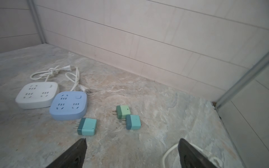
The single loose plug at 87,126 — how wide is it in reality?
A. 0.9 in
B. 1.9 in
B

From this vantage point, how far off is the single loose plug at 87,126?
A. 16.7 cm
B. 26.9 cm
B

